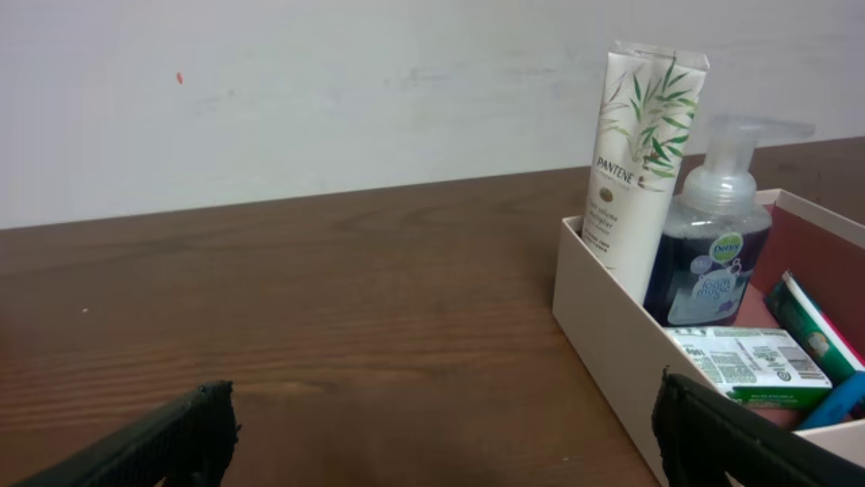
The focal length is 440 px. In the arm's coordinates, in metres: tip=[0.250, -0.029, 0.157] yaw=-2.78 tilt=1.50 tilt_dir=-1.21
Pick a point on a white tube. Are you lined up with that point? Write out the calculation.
White tube: at (656, 75)
Where the gripper would land if it went straight down: below the image
Offset right in the image ≈ 0.120 m
Offset up in the image ≈ 0.182 m
Image right, in the arm's axes = (cos(yaw), sin(yaw)) = (cos(-2.78), sin(-2.78)) = (-0.935, -0.354)
Image up, in the arm's axes = (-sin(yaw), cos(yaw)) = (0.354, -0.935)
Move = offset right * image right + offset up * image up = 0.120 * (-0.935, -0.354) + 0.182 * (0.354, -0.935) = (-0.048, -0.213) m
Goal = tip + move = (0.250, -0.029) + (-0.048, -0.213) = (0.202, -0.242) m
Length of the move = sqrt((-0.048)^2 + (-0.213)^2) = 0.218 m
Lined up (within 0.02 m)? 0.218 >= 0.02, so no
